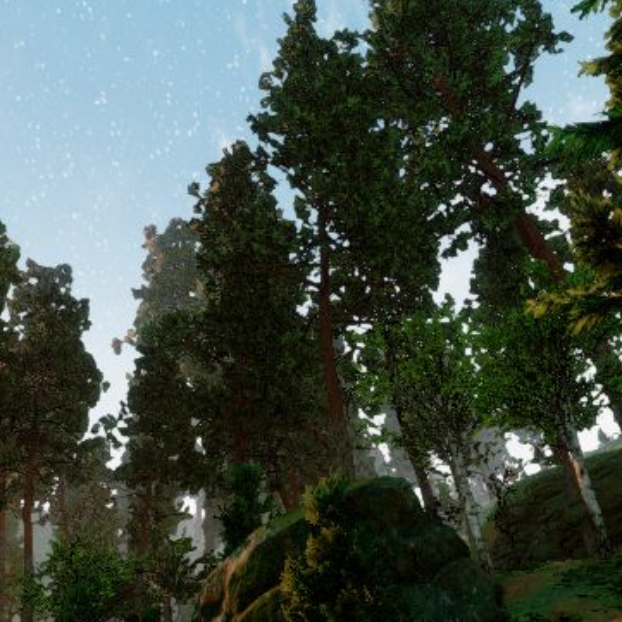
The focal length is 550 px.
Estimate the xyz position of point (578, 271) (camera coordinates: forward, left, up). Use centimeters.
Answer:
(1937, -913, 123)

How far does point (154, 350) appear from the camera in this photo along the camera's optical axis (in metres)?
45.8

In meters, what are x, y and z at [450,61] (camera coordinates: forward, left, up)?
(40.93, -9.62, 16.94)

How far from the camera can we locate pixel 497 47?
39635mm

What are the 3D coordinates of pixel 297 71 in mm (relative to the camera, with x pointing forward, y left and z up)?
(43844, 1082, 17517)

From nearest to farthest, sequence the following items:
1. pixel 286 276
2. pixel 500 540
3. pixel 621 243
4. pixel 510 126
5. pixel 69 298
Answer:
1. pixel 621 243
2. pixel 286 276
3. pixel 500 540
4. pixel 510 126
5. pixel 69 298

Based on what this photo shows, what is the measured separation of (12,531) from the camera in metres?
74.5

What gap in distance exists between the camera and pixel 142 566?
34.2 metres

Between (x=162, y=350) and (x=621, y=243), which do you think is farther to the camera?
(x=162, y=350)

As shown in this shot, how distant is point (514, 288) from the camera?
40704 mm

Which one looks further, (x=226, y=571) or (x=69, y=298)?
(x=69, y=298)

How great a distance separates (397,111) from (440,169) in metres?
17.5

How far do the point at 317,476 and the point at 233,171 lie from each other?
117ft

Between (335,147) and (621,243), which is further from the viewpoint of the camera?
(335,147)

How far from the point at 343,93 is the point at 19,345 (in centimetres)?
4876

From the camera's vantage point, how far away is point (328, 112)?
126 ft

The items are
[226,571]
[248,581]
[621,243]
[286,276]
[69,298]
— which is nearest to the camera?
[621,243]

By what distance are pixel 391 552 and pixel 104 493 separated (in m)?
62.1

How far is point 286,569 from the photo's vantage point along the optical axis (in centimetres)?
711

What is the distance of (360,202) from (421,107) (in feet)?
22.9

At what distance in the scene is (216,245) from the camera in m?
45.3

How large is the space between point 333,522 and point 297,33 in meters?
45.6

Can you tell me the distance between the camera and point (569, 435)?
62.2 feet
